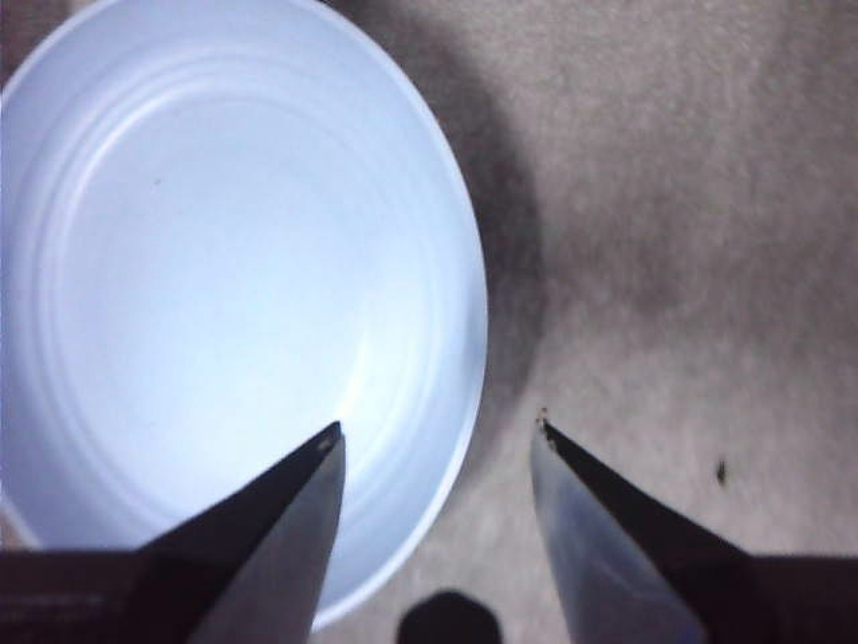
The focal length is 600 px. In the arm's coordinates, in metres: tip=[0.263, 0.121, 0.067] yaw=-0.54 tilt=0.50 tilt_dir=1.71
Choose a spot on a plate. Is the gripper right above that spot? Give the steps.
Plate: pixel (203, 267)
Where the gripper would land: (506, 424)
Offset right in the image ≈ -0.105 m
Offset up in the image ≈ 0.048 m
Image right, in the arm's axes = (cos(yaw), sin(yaw)) = (cos(-0.54), sin(-0.54)) = (0.858, -0.514)
Image up, in the arm's axes = (-sin(yaw), cos(yaw)) = (0.514, 0.858)
Move = offset right × image right + offset up × image up = -0.105 × (0.858, -0.514) + 0.048 × (0.514, 0.858) = (-0.065, 0.095) m
Goal = tip + move = (0.263, 0.121) + (-0.065, 0.095) = (0.198, 0.216) m
Length of the move = √((-0.065)² + 0.095²) = 0.115 m
Lined up (within 0.02 m)? 0.115 ≥ 0.02, so no
